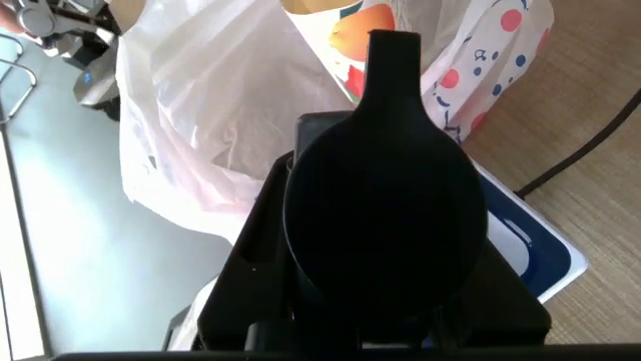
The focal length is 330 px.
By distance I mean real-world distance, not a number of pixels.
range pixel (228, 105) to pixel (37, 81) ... 261.3 cm
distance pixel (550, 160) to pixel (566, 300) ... 8.7 cm
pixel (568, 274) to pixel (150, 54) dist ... 32.3 cm
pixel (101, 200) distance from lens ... 150.6 cm
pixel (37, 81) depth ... 216.0 cm
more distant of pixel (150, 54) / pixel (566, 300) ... pixel (150, 54)
